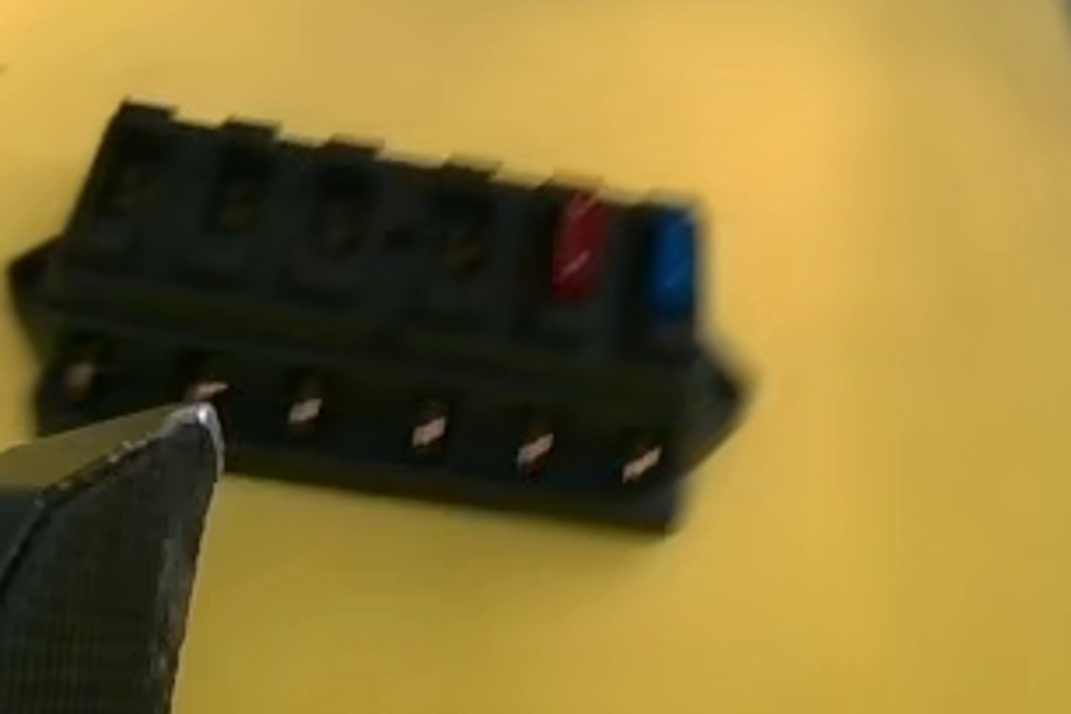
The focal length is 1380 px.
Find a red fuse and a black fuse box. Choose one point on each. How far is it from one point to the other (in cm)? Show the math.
Red fuse: at (579, 229), depth ~ 18.4 cm
Black fuse box: at (463, 334), depth ~ 17.3 cm
Gap across the image ~ 2.0 cm
Depth gap = 18.4 - 17.3 = 1.1 cm
Total distance = sqrt(gap across the image**2 + depth gap**2) = sqrt(2.0**2 + 1.1**2) = 2.3 cm
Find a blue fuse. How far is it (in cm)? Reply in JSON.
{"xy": [673, 246], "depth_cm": 18.6}
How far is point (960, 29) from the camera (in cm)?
29.2
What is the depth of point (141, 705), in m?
0.085
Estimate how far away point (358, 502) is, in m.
0.190
